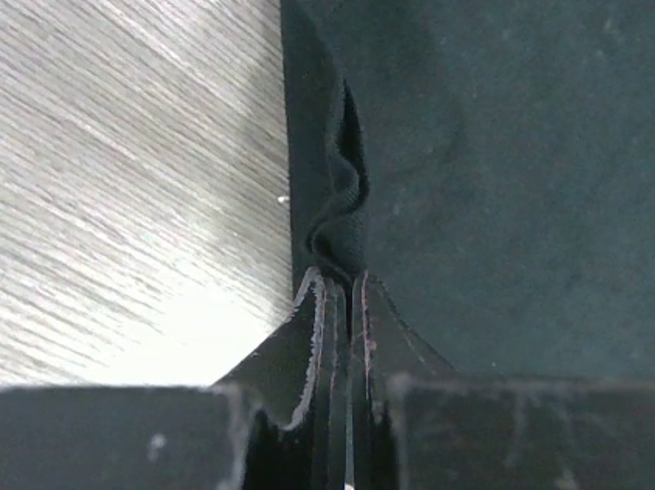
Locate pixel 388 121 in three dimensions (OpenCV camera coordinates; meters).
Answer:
(0.020, -0.041, 0.200)

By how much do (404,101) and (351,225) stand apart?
0.052 meters

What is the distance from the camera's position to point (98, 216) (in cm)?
17.8

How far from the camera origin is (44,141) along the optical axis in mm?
167

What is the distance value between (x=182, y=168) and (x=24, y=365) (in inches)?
2.92

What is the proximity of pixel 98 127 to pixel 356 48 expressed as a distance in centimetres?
8.1

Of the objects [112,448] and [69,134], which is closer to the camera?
[112,448]

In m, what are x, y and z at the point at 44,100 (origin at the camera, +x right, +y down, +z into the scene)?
(-0.075, -0.039, 0.164)

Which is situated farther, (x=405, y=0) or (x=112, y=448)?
(x=405, y=0)

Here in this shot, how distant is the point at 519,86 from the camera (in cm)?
21.4

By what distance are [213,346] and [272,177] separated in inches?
2.33

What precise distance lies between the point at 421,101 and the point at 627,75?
9.2 cm

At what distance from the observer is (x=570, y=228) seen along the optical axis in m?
0.241

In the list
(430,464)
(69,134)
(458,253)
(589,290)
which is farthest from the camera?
(589,290)

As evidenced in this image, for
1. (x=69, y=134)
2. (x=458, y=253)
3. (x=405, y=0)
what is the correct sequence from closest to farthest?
(x=69, y=134)
(x=405, y=0)
(x=458, y=253)

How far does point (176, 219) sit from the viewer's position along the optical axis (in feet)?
0.611

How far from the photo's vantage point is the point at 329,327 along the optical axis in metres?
0.104

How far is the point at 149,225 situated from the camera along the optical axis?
0.604 ft

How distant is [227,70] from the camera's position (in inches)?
6.98

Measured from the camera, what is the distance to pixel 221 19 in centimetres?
17.2

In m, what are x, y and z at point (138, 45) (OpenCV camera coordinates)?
(-0.052, -0.055, 0.167)

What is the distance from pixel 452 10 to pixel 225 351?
0.446 ft

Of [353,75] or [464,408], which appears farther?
[353,75]
